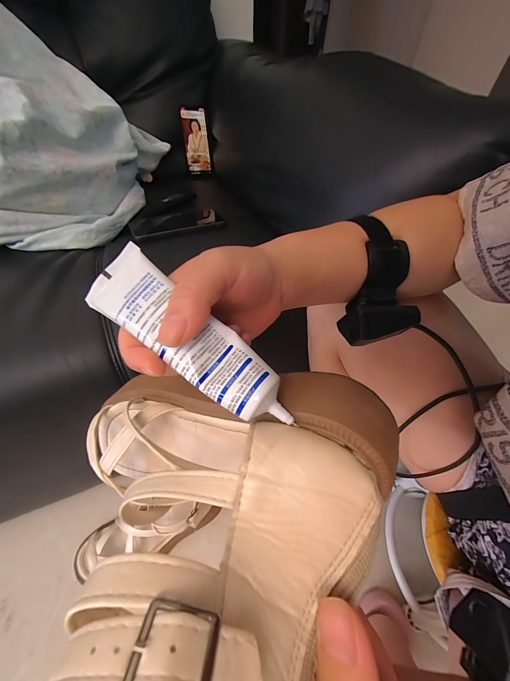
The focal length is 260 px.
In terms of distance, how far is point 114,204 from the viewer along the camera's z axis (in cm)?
46.0

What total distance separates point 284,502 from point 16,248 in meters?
0.498

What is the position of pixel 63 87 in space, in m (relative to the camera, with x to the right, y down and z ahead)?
(-0.372, -0.491, 0.500)

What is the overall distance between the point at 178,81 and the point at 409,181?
2.102ft

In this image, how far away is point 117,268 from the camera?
15.6 cm

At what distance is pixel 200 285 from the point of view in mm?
131

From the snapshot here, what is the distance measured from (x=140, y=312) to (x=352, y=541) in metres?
0.150

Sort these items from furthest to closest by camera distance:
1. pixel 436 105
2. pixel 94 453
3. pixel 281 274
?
pixel 436 105
pixel 94 453
pixel 281 274

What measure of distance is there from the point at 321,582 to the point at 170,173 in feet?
2.604

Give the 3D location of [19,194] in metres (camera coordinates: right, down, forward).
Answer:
(-0.316, -0.196, 0.345)

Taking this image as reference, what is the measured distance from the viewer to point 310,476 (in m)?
0.119

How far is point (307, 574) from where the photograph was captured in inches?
4.01

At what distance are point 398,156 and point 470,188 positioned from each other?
160 millimetres

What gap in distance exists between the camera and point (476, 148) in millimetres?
283

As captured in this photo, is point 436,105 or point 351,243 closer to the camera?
point 351,243

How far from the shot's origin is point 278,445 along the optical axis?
0.123 metres

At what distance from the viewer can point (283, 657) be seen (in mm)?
84

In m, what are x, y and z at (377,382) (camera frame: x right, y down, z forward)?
(0.148, 0.051, 0.311)

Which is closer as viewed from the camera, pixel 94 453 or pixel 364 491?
pixel 364 491

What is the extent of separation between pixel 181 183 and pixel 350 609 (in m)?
0.771

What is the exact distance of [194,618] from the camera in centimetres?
7.6

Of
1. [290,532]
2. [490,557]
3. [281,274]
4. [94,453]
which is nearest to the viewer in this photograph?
[290,532]

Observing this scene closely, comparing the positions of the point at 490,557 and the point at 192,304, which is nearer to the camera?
the point at 192,304
